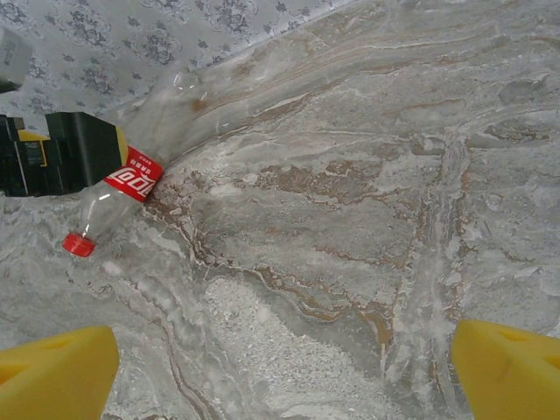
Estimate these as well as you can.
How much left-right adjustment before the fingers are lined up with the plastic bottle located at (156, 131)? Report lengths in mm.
Lining my fingers up with the plastic bottle located at (156, 131) takes a sideways move of 159 mm to the left.

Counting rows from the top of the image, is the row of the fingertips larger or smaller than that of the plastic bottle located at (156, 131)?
The row number is larger for the fingertips.

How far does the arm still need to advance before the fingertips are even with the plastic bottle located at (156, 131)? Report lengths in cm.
Depth-wise, along the approach, the plastic bottle located at (156, 131) lies in front of the fingers by 36.8 cm.

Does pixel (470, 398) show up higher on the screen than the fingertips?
No.

